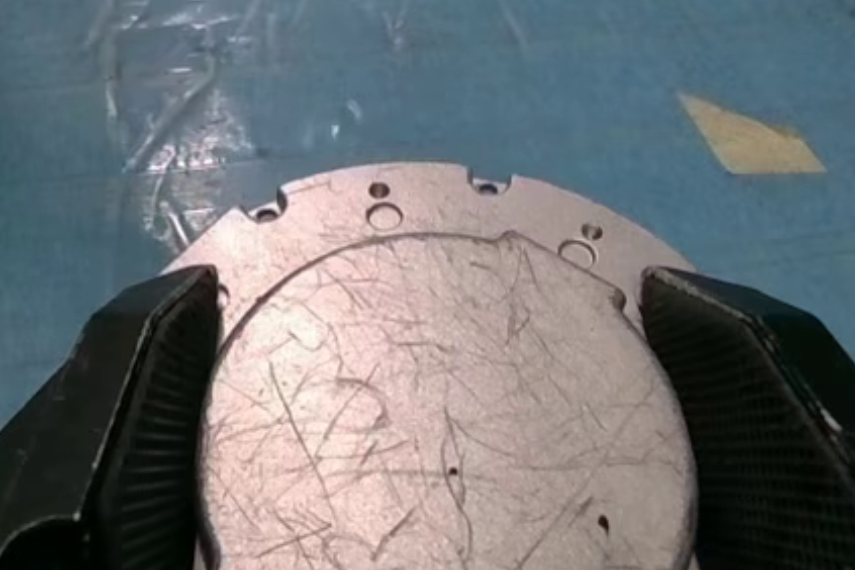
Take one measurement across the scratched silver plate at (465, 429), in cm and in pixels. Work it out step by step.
Actual span ≈ 5.0 cm
Edge pixels: (205, 435), (682, 424)
Span in the image = √((682 - 205)² + (435 - 424)²) = 477 px
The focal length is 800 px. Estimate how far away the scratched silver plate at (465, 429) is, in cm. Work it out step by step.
Depth = focal length · actual span / span in the image = 800 · 5.0 / 477 = 8.4 cm
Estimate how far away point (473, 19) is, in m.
0.220
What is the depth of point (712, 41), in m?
0.221
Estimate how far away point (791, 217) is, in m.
0.181
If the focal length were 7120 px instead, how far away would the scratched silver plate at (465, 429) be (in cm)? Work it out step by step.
Depth = focal length · actual span / span in the image = 7120 · 5.0 / 477 = 74.6 cm
